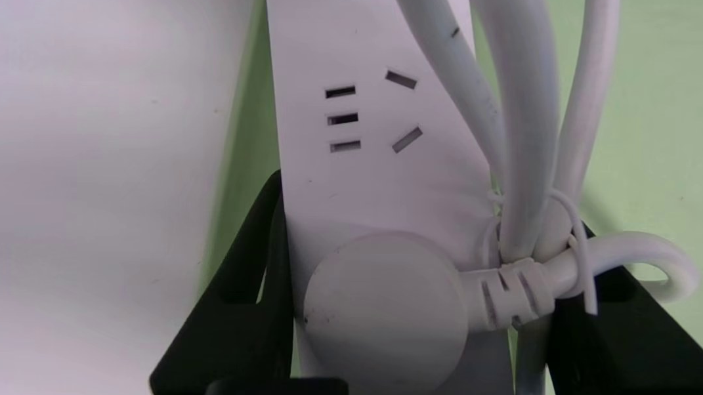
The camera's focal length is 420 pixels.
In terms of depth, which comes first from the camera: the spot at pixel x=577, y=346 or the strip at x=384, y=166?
The spot at pixel x=577, y=346.
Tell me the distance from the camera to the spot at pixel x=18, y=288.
0.156 metres.
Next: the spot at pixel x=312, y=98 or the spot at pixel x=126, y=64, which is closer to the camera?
The spot at pixel x=312, y=98.
